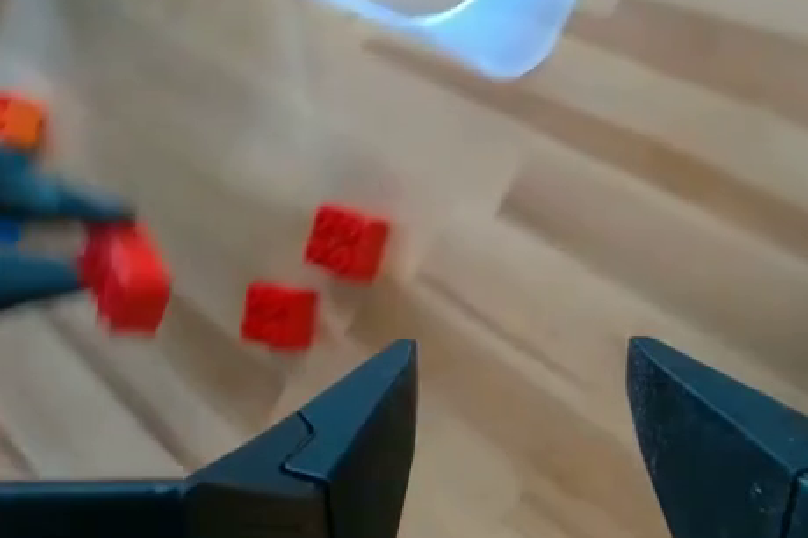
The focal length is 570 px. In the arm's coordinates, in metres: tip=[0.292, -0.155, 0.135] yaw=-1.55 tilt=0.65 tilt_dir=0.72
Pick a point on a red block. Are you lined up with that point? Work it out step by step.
Red block: pixel (123, 280)
Spot straight below the gripper: (651, 345)
Offset right in the picture ≈ -0.201 m
Offset up in the picture ≈ 0.027 m
Picture right, in the arm's axes = (cos(yaw), sin(yaw)) = (cos(-1.55), sin(-1.55)) = (0.021, -1.000)
Picture up, in the arm's axes = (-sin(yaw), cos(yaw)) = (1.000, 0.021)
Move = offset right × picture right + offset up × picture up = -0.201 × (0.021, -1.000) + 0.027 × (1.000, 0.021) = (0.023, 0.202) m
New position = tip + move = (0.292, -0.155) + (0.023, 0.202) = (0.315, 0.047) m
Length of the move = √(0.023² + 0.202²) = 0.203 m
Lined up (within 0.02 m)? 0.203 ≥ 0.02, so no
